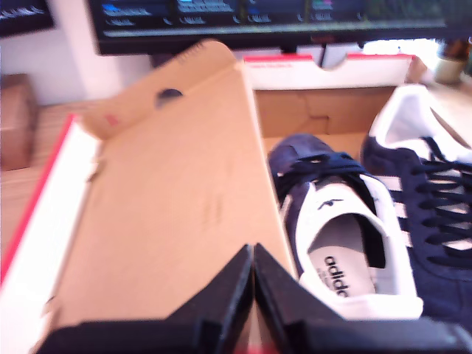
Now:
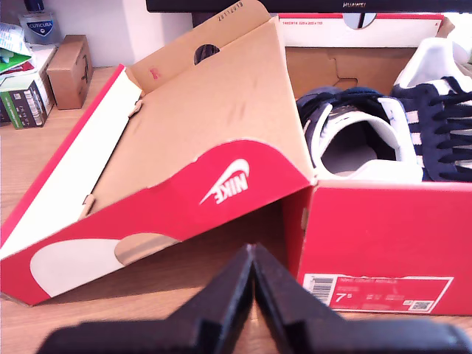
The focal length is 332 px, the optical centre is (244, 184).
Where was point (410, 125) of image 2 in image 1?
[391, 192]
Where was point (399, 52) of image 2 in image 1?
[371, 90]
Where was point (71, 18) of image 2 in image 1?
[8, 56]
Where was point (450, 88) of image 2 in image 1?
[431, 151]
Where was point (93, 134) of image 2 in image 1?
[45, 219]
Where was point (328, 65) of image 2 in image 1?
[298, 105]
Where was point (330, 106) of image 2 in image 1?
[311, 188]
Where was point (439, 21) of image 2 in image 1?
[410, 61]
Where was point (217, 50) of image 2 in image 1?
[180, 94]
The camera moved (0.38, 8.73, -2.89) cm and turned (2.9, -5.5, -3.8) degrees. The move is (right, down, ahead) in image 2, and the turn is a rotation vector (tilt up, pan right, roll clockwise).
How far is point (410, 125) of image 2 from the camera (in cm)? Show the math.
Same point in image 1: (391, 192)
Lens distortion: small
Corrected for the turn = (391, 192) rotated by (-2.9, 5.5, 3.8) degrees = (430, 221)
Parallax in y = 221 − 125 = 96 px
Pixels from centre = 221 − 184 = 37 px
Depth = (focal length × move down − pixels from centre × move ahead) / parallax = (332 × 8.73 − 37 × (-2.89)) / 96 = (2898.36 − (-106.93)) / 96 = 3005.29 / 96 = 31.3 cm
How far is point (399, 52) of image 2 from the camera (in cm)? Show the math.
Same point in image 1: (371, 90)
Lens distortion: small
Corrected for the turn = (371, 90) rotated by (-2.9, 5.5, 3.8) degrees = (413, 114)
Parallax in y = 114 − 52 = 62 px
Pixels from centre = 114 − 184 = -70 px
Depth = (focal length × move down − pixels from centre × move ahead) / parallax = (332 × 8.73 − (-70) × (-2.89)) / 62 = (2898.36 − 202.3) / 62 = 2696.06 / 62 = 43.5 cm
